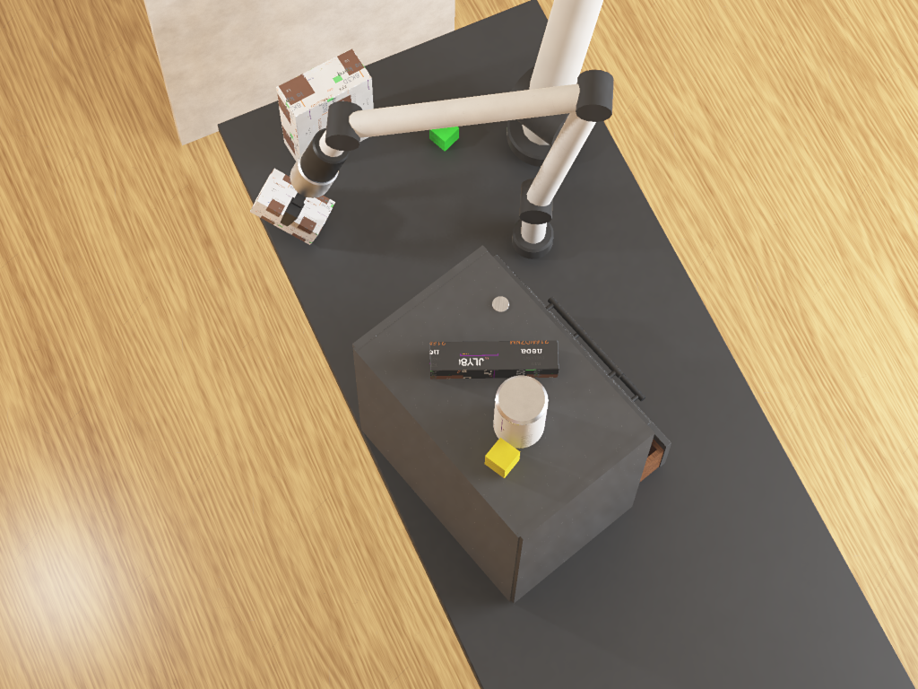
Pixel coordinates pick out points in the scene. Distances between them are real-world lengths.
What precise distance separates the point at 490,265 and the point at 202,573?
1201 mm

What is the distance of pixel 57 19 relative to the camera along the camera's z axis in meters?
4.373

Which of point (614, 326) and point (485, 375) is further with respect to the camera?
point (614, 326)

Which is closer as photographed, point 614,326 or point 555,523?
point 555,523

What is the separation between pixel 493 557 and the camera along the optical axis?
307.2 centimetres

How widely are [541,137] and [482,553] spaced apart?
0.734m

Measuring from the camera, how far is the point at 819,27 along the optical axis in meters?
4.387

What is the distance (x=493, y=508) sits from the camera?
2.866 metres

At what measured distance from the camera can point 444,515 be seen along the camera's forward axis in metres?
3.176

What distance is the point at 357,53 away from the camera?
4.242 metres

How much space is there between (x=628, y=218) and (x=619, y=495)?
565mm

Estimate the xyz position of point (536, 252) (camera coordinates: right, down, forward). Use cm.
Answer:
(13.1, -15.5, 337.9)

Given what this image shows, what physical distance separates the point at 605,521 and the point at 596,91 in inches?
27.81

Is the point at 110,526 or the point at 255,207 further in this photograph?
the point at 110,526

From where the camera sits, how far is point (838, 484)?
157.32 inches

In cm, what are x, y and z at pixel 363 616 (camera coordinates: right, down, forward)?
(-18.5, 52.8, 388.4)

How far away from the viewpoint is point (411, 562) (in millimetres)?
3926

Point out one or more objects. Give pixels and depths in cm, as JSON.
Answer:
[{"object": "box", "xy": [280, 200], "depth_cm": 331.8}]
